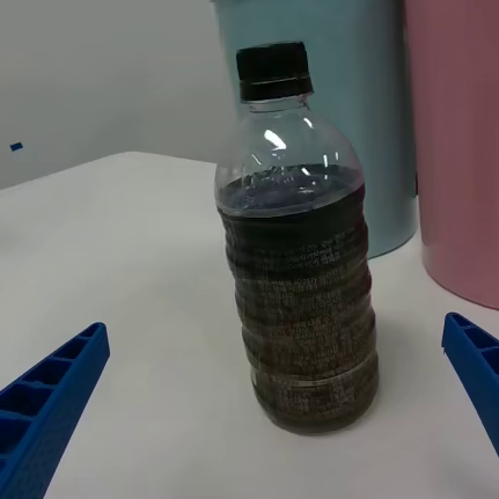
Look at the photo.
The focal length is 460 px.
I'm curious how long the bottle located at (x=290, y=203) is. The actual length of the bottle located at (x=290, y=203) is close to 7.0 in.
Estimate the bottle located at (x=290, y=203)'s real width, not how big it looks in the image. The estimated width of the bottle located at (x=290, y=203) is 2.5 in.
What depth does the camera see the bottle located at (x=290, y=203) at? Relative to the camera, the bottle located at (x=290, y=203) sits at a depth of 7.0 in.
